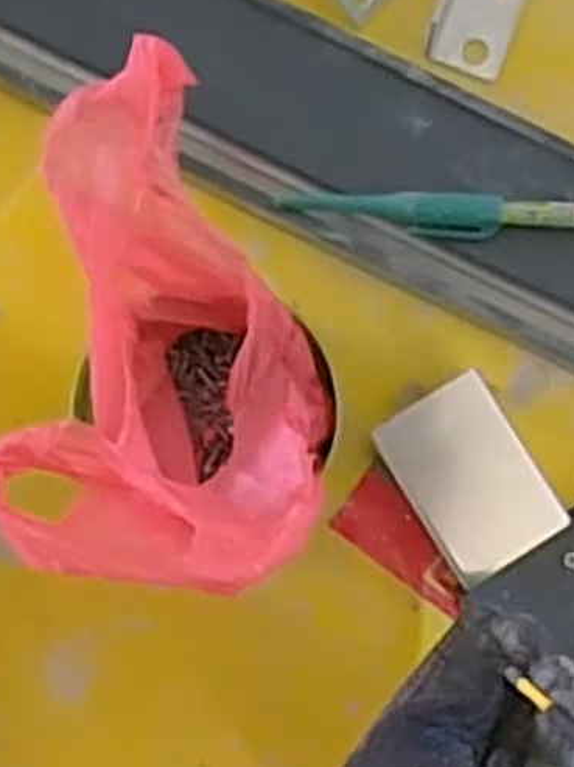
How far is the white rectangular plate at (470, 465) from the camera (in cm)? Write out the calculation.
Opposite edges: (417, 399), (519, 558)
Real span ≈ 9.4 cm
Apparent span = √((519 − 417)² + (558 − 399)²) = 189 px
Focal length ≈ 1160 px
Distance = focal length × real span ÷ apparent span = 1160 × 9.4 ÷ 189 = 57.7 cm
